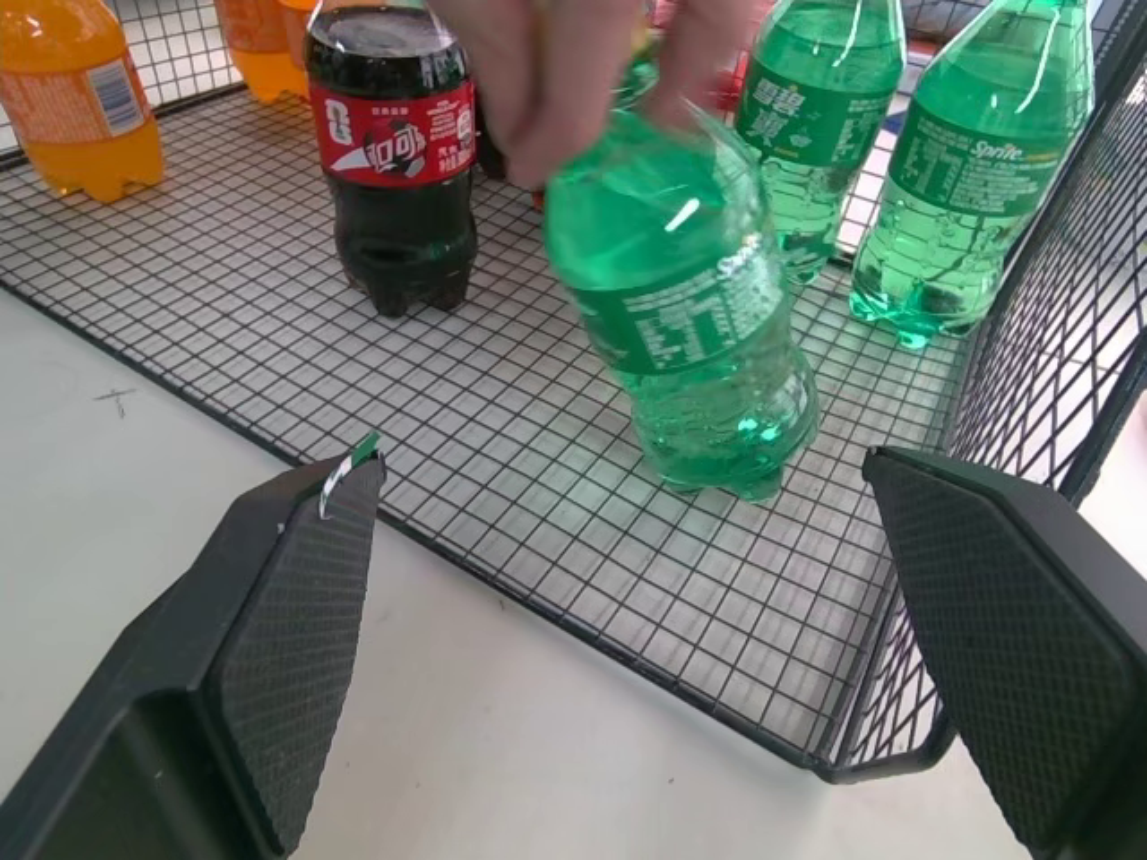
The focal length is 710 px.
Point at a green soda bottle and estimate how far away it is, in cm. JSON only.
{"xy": [690, 303], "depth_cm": 18.3}
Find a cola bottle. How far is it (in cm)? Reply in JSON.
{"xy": [398, 151], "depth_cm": 26.6}
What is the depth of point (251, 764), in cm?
6.0
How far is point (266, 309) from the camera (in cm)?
33.2
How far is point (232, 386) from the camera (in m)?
0.292
